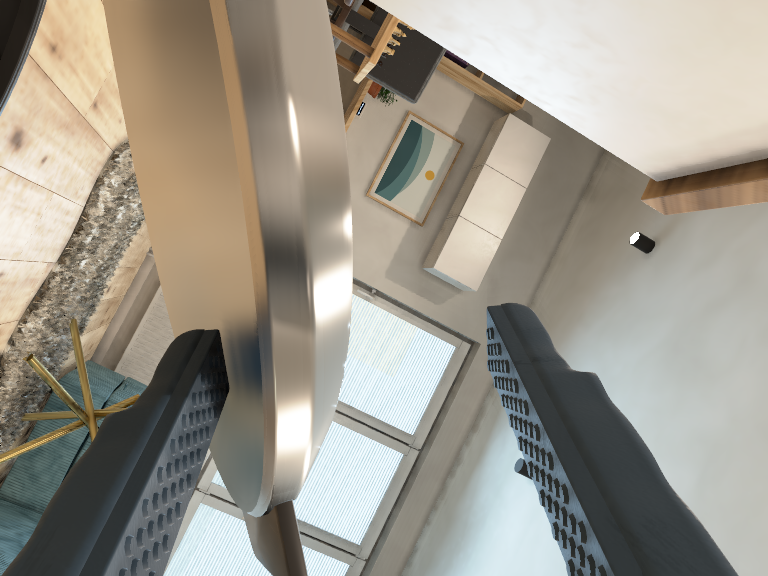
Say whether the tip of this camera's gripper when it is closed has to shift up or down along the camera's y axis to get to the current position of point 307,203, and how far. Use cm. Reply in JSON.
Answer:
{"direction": "up", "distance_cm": 2.9}

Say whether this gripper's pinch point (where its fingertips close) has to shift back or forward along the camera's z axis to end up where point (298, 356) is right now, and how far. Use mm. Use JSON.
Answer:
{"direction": "back", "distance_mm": 38}

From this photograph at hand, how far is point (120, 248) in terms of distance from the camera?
3.188 meters

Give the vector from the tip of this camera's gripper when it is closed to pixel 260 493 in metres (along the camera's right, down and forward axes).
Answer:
(-0.023, 0.035, -0.003)

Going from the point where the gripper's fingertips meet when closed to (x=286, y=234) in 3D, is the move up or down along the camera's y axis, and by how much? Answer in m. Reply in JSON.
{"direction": "up", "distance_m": 0.024}

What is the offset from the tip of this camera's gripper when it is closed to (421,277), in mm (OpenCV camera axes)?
(279, -91, 4782)

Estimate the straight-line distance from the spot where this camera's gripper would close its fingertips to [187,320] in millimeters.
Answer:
98

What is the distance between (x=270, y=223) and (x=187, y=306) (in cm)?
12.8

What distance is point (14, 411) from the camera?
267.5cm

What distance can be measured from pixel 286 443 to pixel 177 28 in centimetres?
8.9

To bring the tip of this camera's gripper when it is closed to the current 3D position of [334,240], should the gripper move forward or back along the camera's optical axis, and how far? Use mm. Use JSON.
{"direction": "back", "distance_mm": 36}

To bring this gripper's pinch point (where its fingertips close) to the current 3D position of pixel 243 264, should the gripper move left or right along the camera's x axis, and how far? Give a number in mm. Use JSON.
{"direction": "left", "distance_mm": 19}

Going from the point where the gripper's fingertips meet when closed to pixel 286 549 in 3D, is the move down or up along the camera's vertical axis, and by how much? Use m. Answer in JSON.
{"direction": "down", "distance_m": 0.052}

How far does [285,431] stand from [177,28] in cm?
8.5

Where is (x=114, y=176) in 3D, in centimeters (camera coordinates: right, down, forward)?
(-89.1, -36.8, 225.1)

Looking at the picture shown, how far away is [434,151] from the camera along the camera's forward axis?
494.0cm

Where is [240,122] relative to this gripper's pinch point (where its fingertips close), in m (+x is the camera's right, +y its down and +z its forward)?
(-0.016, -0.041, -0.058)

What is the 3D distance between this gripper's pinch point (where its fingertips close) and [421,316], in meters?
4.926

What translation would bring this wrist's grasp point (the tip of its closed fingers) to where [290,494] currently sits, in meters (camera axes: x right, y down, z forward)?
(-0.016, 0.036, 0.001)

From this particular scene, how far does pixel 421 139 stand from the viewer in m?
4.915
